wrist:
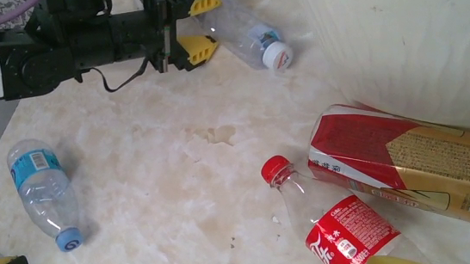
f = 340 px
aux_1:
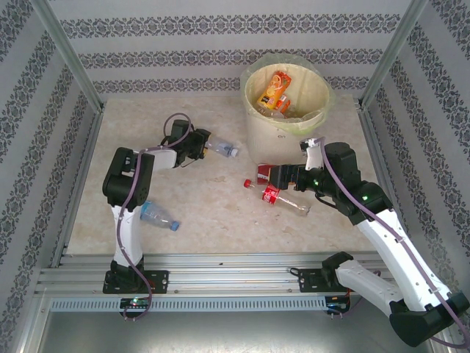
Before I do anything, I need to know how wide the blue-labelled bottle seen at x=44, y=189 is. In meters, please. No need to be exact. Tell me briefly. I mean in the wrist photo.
Somewhere near 0.07m.
